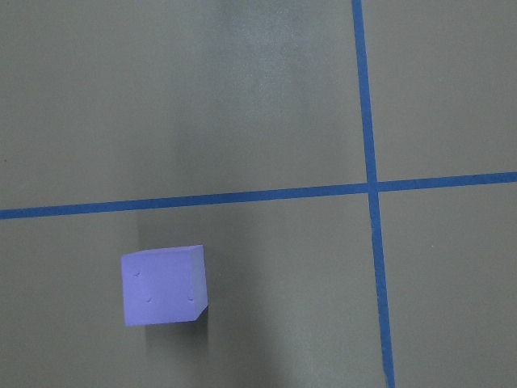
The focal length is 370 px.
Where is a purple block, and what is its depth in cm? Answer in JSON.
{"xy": [164, 280], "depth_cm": 32.1}
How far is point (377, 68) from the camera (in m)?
0.384
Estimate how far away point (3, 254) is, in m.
0.390
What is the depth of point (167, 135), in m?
0.390
